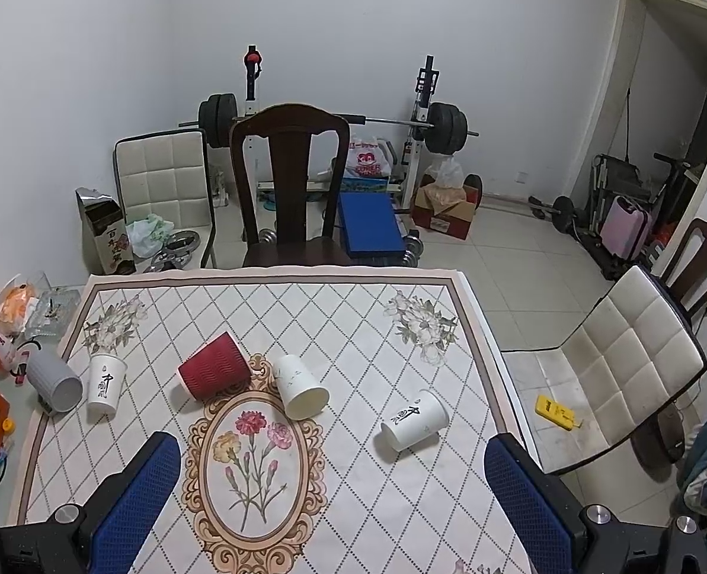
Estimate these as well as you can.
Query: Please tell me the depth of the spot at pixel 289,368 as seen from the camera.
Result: 22.0 inches
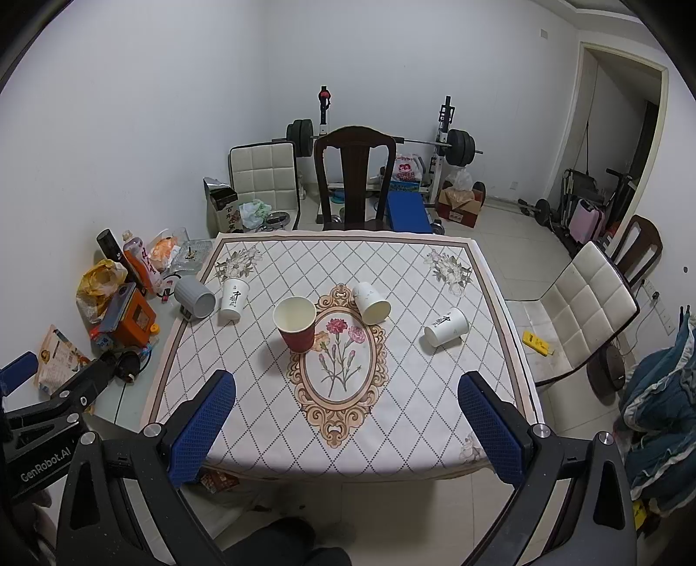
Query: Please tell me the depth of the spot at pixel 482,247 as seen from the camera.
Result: 81.2 inches
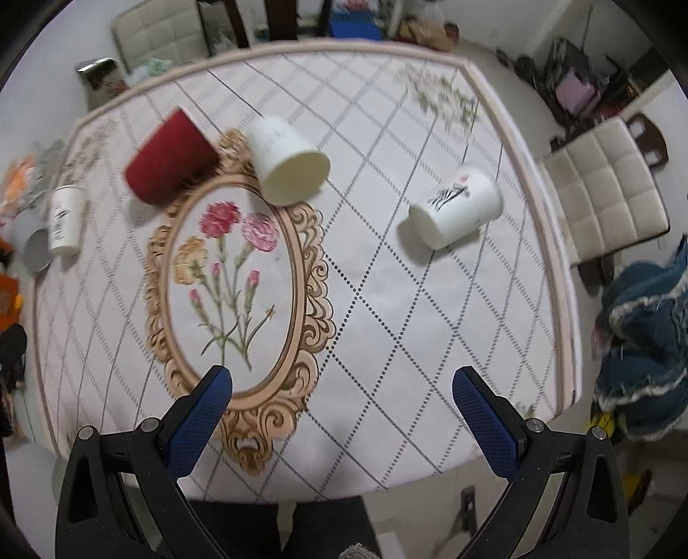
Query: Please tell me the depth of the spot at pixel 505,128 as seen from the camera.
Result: 13.1 inches
